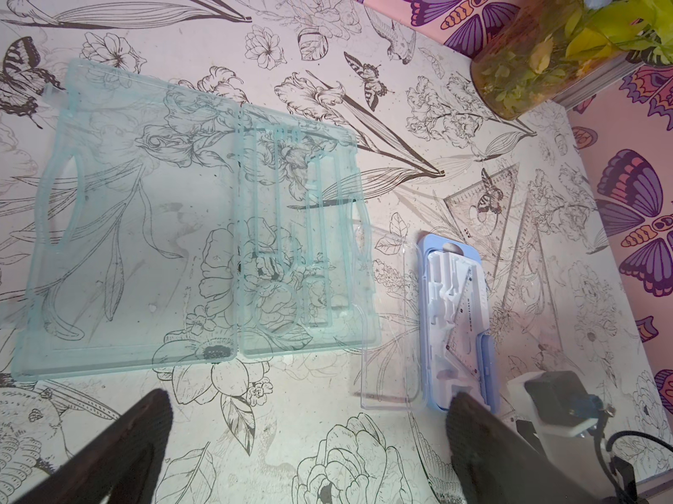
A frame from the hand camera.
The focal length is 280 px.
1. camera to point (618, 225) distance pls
Roughly 67 centimetres from the viewpoint.
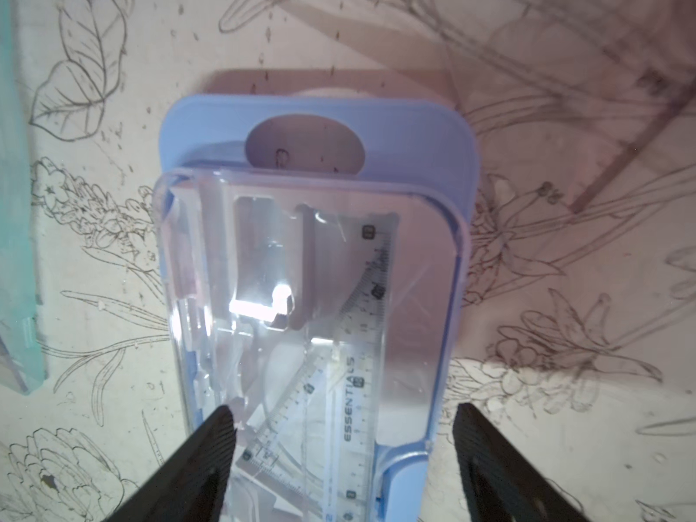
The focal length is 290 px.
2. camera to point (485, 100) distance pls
Roughly 9 centimetres from the viewpoint.
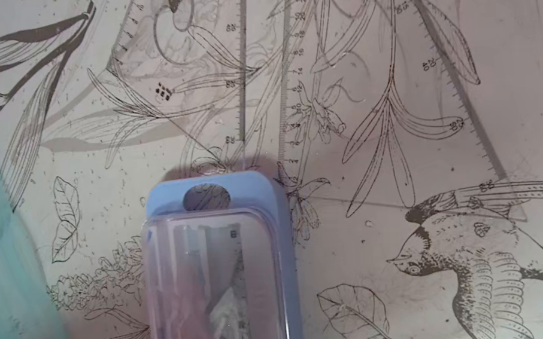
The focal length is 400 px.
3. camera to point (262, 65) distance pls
Roughly 26 centimetres from the viewpoint.
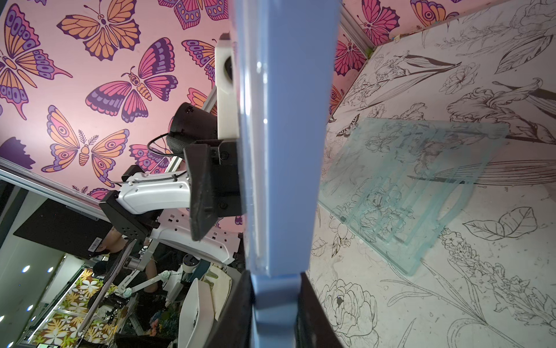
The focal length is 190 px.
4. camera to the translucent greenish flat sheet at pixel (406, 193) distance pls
Roughly 37 centimetres from the viewpoint.
